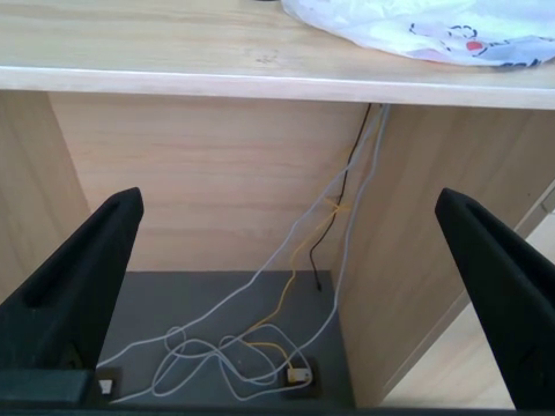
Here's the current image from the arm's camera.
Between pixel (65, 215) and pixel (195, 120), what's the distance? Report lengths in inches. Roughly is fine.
~15 inches
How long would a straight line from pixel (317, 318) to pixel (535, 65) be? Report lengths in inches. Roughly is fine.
~37 inches
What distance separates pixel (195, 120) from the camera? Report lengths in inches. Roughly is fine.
~34 inches
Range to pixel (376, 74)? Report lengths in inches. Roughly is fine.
~12 inches
